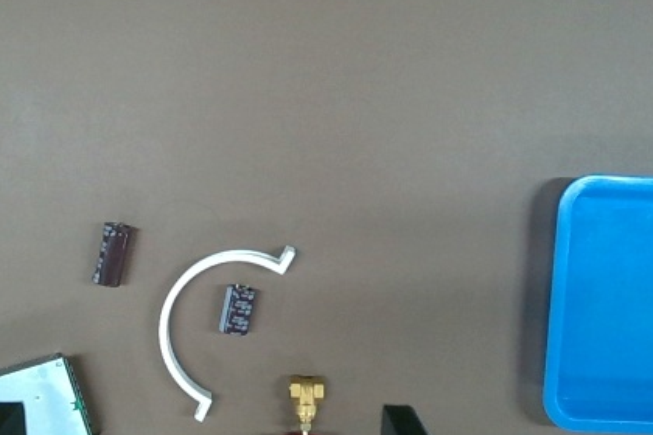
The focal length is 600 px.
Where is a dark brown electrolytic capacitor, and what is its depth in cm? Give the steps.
Position in the image: (117, 233)
Edge pixels: (105, 284), (120, 222)
Size in the image = √((120 − 105)² + (284 − 222)²) = 64 px
Actual size ≈ 6.3 cm
Depth = focal length × actual size / size in the image = 600 × 6.3 / 64 = 59.1 cm
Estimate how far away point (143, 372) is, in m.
0.63
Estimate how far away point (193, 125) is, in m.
0.62
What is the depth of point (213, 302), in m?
0.63
